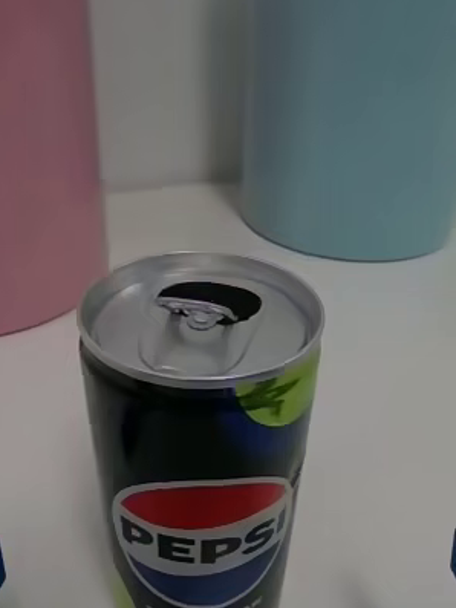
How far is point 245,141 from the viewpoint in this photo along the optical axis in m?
0.411

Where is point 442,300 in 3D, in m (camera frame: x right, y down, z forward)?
(0.122, -0.001, 0.343)

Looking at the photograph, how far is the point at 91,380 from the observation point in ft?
0.394

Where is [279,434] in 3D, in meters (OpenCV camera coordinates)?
(0.010, 0.026, 0.119)

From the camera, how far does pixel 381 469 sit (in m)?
0.224

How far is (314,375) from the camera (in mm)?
125

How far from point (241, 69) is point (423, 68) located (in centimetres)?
17.3

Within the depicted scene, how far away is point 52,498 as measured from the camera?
208 millimetres

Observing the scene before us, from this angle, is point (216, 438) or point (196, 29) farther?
point (196, 29)

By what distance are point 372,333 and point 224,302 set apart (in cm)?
19.2

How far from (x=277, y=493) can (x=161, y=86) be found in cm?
38.0

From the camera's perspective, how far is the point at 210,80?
1.506ft

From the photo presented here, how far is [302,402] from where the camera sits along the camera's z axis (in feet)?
0.402

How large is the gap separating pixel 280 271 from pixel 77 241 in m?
0.189

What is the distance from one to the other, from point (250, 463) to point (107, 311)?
4.4cm

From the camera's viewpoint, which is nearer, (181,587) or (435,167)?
(181,587)

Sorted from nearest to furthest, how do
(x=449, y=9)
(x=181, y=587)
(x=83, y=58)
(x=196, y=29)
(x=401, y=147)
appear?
1. (x=181, y=587)
2. (x=83, y=58)
3. (x=449, y=9)
4. (x=401, y=147)
5. (x=196, y=29)

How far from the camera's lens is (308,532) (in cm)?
19.6

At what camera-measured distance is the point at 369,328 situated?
31.5 cm

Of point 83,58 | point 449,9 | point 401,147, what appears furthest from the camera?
point 401,147

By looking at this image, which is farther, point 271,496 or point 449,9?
point 449,9

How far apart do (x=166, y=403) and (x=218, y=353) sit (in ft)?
0.050

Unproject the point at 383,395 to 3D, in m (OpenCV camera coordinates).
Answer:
(0.069, 0.041, 0.265)
